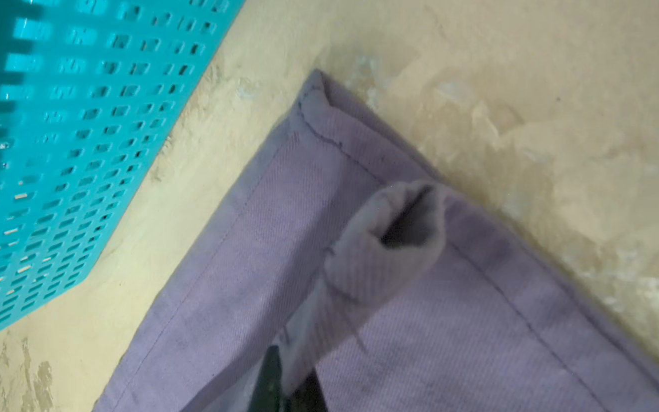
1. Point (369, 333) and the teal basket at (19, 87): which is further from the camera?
I'd go with point (369, 333).
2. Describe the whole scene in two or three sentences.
A greyish-purple piece of fabric with stitched edges lies on a worn, cream-coloured surface, with part of it pinched up into a fold by a dark gripper at the bottom of the picture. A teal plastic basket with rows of small holes sits to the left. The surface has patchy, scuffed marks.
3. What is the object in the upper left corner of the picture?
It is a plastic basket with many small holes in it.
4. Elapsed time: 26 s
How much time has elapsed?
26 seconds
